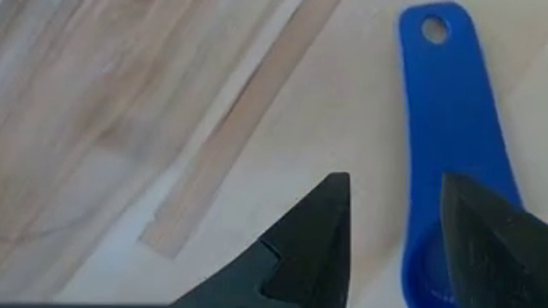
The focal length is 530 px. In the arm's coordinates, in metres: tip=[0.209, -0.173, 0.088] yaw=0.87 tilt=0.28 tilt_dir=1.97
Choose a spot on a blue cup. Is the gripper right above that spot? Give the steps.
Blue cup: at (453, 161)
Going straight down, the gripper lands at: (347, 128)
Offset right in the image ≈ 0.037 m
Offset up in the image ≈ -0.010 m
Image right, in the arm's axes = (cos(yaw), sin(yaw)) = (cos(0.87), sin(0.87)) = (0.645, 0.764)
Image up, in the arm's axes = (-sin(yaw), cos(yaw)) = (-0.764, 0.645)
Move = offset right × image right + offset up × image up = 0.037 × (0.645, 0.764) + (-0.010) × (-0.764, 0.645) = (0.032, 0.022) m
New position = tip + move = (0.209, -0.173) + (0.032, 0.022) = (0.241, -0.151) m
Length of the move = √(0.032² + 0.022²) = 0.039 m
Lined up (within 0.02 m)? 0.039 ≥ 0.02, so no
